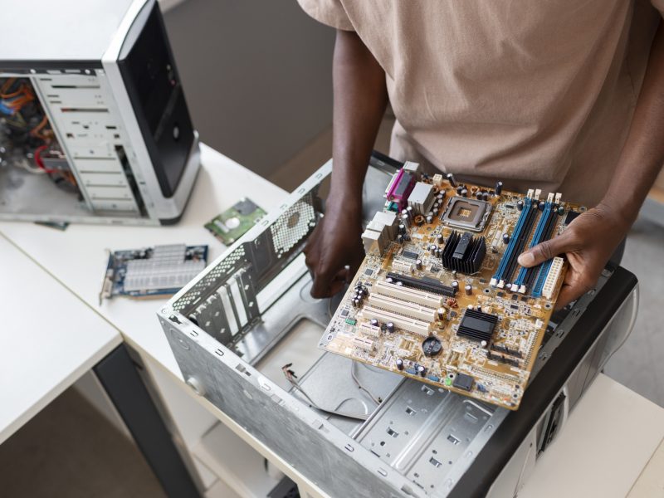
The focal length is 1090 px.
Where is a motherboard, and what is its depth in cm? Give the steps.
Location: (452, 285)
Edge pixels: (388, 369), (532, 190)
Apparent span = √((532 - 388)² + (369 - 190)²) = 230 px
Actual span ≈ 28.5 cm
Distance from the camera = focal length × actual span / apparent span = 1090 × 28.5 / 230 = 135.1 cm
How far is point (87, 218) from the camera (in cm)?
183.0
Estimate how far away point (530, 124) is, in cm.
143.4
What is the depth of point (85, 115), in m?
1.686
